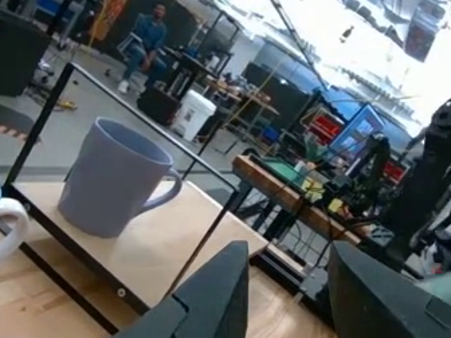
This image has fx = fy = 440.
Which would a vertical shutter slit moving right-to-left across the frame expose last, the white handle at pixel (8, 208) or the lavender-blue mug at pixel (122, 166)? the white handle
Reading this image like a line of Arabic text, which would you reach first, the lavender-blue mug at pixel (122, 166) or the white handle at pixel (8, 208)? the lavender-blue mug
